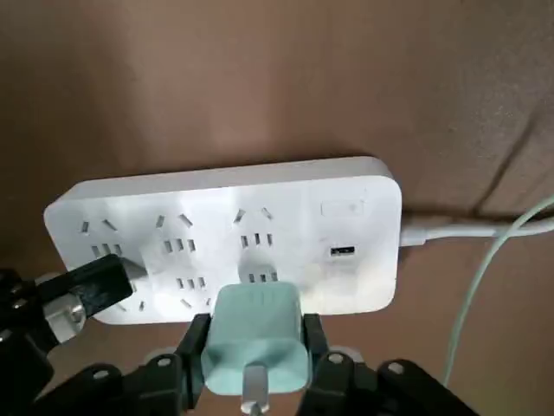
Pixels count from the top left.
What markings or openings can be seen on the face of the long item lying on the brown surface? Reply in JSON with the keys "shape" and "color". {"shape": "groups of small slots and one rectangular port", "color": "dark"}
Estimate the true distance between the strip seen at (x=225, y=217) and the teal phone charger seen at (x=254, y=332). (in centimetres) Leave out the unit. 6.1
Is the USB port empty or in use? Empty
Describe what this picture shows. A black gripper holds a pale teal charger plug in front of a white power strip on a brown surface, with a white cord and a thin pale green cable at the right.
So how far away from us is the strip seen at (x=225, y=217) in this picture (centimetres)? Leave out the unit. 16.8
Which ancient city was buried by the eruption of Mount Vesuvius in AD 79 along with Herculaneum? Pompeii
